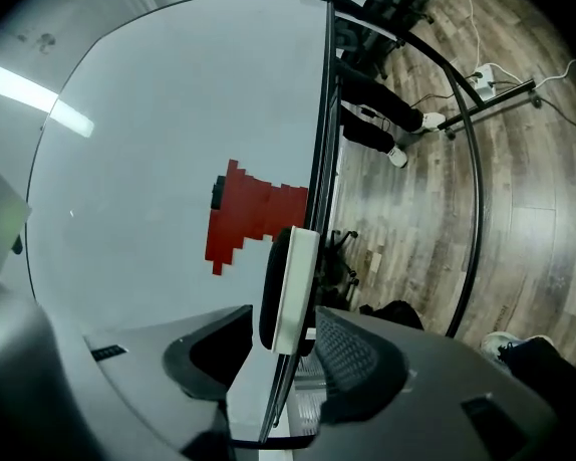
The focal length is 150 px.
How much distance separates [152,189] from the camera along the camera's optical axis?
12.8cm

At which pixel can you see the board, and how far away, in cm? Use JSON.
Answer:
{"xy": [162, 165], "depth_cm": 12.8}

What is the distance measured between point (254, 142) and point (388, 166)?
48.94 inches

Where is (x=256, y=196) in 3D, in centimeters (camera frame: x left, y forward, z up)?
(3.0, 14.2, 3.3)

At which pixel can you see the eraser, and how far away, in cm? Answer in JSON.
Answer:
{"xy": [291, 285], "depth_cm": 9.3}

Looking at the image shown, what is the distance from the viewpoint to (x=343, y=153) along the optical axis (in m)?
1.73

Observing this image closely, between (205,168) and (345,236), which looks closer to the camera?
(205,168)

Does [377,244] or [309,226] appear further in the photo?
[377,244]

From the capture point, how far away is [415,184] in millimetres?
759

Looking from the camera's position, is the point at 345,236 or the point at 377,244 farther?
the point at 345,236

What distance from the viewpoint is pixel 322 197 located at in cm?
14.1

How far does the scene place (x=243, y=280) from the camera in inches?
5.68

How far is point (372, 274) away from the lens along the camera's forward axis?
1.03 meters

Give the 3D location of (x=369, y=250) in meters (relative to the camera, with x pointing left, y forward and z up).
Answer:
(-0.646, 1.116, -0.154)

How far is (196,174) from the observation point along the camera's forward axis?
0.439ft

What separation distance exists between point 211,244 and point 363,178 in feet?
4.96

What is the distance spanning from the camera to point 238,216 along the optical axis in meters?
0.14

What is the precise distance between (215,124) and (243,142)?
1.57 inches

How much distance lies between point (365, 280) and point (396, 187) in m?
0.72
